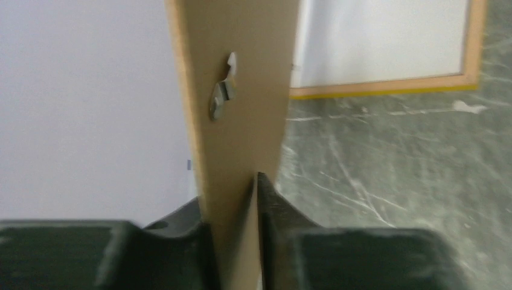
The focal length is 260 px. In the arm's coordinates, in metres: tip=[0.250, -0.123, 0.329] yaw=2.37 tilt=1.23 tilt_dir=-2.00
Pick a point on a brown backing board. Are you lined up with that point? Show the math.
Brown backing board: at (464, 81)
Where the gripper would land if lowered straight down: (404, 192)
Error right in the picture ≈ 0.087 m
Error up in the picture ≈ 0.140 m
Picture right, in the arm's axes = (cos(yaw), sin(yaw)) = (cos(2.37), sin(2.37)) = (-0.717, 0.697)
Picture up, in the arm's axes = (-sin(yaw), cos(yaw)) = (-0.697, -0.717)
Move = error right × picture right + error up × picture up = 0.087 × (-0.717, 0.697) + 0.140 × (-0.697, -0.717) = (-0.160, -0.040) m
Target = tip + move = (0.250, -0.123) + (-0.160, -0.040) = (0.090, -0.163) m
Length of the move = √((-0.160)² + (-0.040)²) = 0.165 m
Lined up (within 0.02 m)? 0.165 ≥ 0.02, so no
